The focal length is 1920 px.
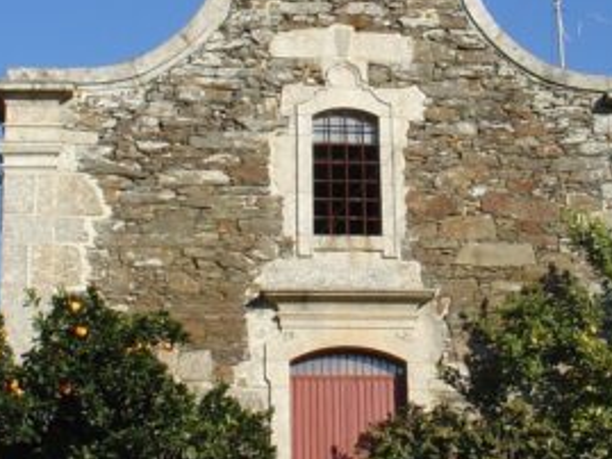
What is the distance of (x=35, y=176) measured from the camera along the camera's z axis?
17900mm

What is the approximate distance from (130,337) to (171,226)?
1.76m

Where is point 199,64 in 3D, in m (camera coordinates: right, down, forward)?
(-1.03, -1.59, 18.44)

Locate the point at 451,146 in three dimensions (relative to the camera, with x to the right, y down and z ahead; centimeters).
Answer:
(140, -80, 1839)

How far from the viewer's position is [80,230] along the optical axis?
17842mm

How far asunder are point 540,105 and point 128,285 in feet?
14.3

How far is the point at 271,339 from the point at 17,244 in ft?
8.18

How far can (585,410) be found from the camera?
16.8m

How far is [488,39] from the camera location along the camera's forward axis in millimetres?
18745

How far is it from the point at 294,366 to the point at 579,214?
305cm

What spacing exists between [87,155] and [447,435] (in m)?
4.26

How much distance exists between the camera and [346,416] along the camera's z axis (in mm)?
17758

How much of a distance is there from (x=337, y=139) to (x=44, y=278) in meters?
3.10

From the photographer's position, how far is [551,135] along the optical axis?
60.7 feet

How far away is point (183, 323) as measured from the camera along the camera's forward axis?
1769 centimetres

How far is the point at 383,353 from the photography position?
1783cm

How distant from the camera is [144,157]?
18122 mm

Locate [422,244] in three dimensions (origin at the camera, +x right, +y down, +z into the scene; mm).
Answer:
(1094, 139, 18101)
